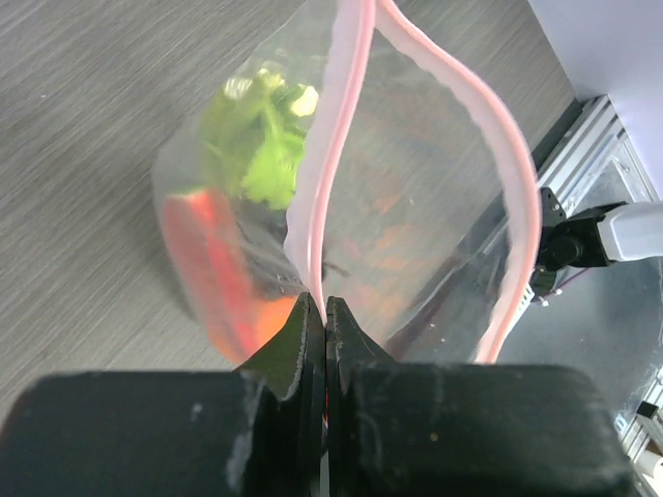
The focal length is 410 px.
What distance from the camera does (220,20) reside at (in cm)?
41.7

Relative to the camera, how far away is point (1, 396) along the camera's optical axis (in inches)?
14.25

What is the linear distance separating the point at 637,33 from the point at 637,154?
22.1 centimetres

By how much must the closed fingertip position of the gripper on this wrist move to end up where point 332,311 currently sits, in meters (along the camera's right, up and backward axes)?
(0.003, 0.000, 0.028)

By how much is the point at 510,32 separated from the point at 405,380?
68.5 cm

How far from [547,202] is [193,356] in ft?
1.80

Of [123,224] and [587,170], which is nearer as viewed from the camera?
[123,224]

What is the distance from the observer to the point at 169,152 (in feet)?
1.33

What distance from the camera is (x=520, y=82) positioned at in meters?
0.60

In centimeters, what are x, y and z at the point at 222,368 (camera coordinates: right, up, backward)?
(-12.0, -12.8, -44.2)

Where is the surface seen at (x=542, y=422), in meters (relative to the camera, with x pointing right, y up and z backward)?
(0.016, -0.013, -0.031)

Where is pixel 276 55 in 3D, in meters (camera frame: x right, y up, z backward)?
(-0.062, 0.214, -0.442)

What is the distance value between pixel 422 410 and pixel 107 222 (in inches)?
16.58

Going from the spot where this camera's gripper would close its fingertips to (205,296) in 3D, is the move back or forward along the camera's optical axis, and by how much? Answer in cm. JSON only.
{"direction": "forward", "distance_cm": 28.1}

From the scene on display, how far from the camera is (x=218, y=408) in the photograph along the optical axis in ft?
0.10

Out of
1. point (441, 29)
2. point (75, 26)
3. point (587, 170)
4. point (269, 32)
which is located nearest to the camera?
point (75, 26)

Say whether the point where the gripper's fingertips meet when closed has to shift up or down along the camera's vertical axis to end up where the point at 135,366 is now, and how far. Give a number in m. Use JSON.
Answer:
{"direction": "down", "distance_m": 0.098}

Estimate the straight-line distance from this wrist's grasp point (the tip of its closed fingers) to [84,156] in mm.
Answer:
338

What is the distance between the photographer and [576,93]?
0.69 m

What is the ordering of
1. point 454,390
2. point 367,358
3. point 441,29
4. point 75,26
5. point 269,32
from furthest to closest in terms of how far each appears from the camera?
point 441,29, point 269,32, point 75,26, point 367,358, point 454,390

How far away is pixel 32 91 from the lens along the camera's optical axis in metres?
0.36

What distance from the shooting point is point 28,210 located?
1.183 ft

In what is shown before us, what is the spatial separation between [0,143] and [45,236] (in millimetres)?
86

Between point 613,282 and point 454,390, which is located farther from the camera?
point 613,282

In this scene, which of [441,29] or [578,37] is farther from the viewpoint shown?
[578,37]

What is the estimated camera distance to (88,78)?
1.223 ft

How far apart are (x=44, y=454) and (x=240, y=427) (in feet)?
0.05
